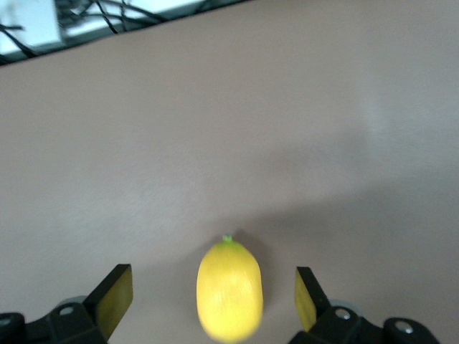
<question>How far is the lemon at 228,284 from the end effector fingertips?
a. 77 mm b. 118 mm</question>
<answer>a. 77 mm</answer>
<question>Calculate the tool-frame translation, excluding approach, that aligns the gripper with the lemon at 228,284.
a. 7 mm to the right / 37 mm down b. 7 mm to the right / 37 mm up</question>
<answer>a. 7 mm to the right / 37 mm down</answer>
